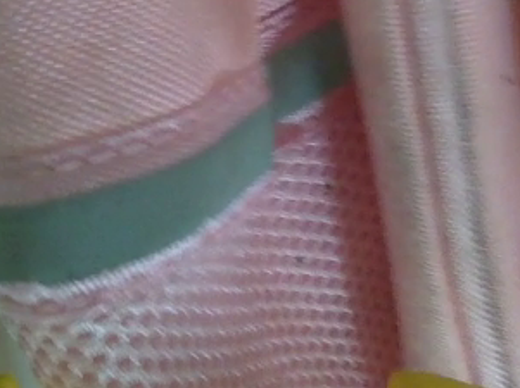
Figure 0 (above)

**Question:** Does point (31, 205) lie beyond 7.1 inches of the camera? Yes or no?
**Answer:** no

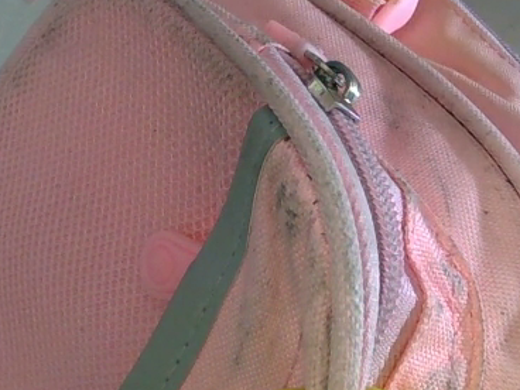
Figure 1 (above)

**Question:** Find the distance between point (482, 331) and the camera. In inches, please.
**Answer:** 4.2 inches

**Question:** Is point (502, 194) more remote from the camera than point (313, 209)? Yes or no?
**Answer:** yes

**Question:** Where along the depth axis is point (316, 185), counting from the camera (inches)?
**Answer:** 3.3 inches

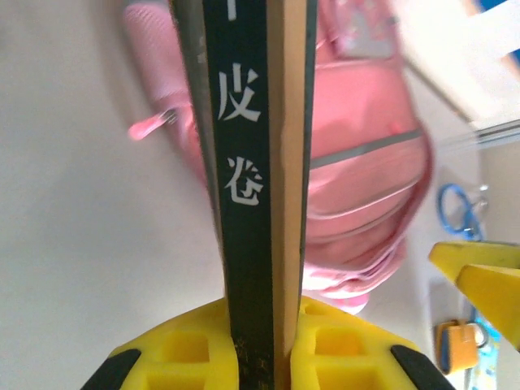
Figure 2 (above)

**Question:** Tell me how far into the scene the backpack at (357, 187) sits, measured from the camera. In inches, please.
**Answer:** 12.7 inches

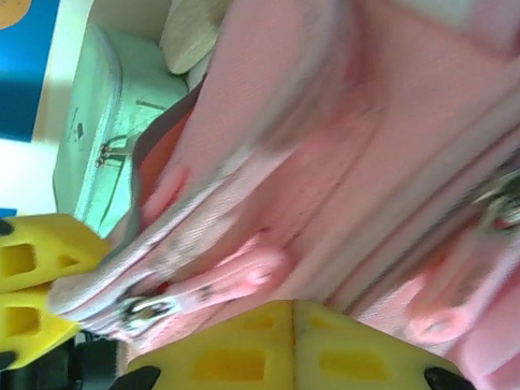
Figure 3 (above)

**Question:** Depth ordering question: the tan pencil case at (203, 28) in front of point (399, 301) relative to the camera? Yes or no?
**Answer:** no

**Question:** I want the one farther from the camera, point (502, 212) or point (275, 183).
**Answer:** point (275, 183)

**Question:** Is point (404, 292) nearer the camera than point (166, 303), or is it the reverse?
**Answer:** point (404, 292)

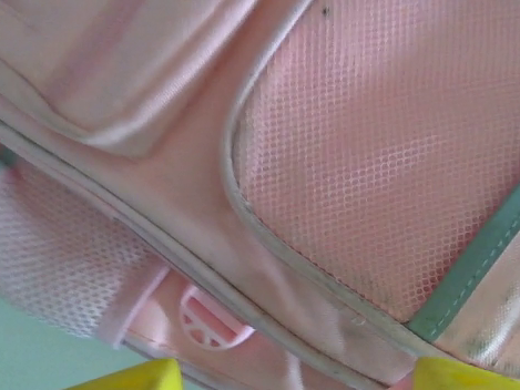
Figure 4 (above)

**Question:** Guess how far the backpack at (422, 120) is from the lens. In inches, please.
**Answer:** 5.2 inches

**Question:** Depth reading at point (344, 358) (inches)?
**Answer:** 6.0 inches

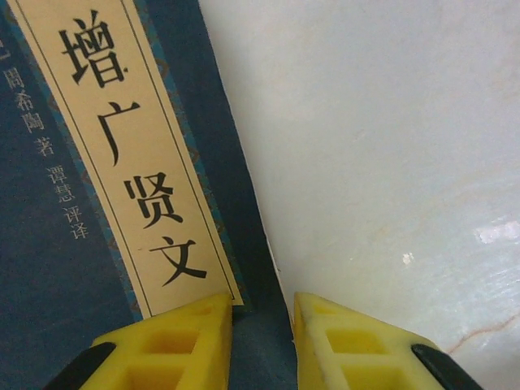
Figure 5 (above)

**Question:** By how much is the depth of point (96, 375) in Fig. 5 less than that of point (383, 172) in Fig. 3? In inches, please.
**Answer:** 1.5 inches

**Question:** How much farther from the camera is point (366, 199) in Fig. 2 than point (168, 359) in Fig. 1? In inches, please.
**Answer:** 8.5 inches

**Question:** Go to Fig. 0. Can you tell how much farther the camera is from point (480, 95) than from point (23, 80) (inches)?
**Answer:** 1.1 inches

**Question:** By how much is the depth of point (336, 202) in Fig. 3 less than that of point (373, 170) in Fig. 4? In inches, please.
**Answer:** 1.3 inches

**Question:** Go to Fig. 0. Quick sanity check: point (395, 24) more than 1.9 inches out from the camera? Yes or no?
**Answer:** yes

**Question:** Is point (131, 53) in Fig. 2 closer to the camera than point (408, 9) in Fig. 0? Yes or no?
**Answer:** no

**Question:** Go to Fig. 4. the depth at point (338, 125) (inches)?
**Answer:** 5.3 inches

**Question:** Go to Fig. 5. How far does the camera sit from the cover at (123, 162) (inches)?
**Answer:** 3.0 inches

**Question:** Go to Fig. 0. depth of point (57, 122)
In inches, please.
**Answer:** 2.8 inches

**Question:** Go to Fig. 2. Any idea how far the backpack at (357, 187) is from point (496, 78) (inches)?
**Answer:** 22.2 inches

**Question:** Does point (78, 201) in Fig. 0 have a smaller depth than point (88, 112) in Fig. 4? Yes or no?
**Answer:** yes

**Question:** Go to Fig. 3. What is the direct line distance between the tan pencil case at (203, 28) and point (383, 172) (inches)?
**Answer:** 14.5 inches

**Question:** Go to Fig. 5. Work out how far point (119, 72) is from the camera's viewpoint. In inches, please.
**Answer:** 2.8 inches

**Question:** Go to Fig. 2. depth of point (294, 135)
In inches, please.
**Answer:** 2.0 inches

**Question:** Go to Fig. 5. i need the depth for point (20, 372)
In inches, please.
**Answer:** 4.2 inches

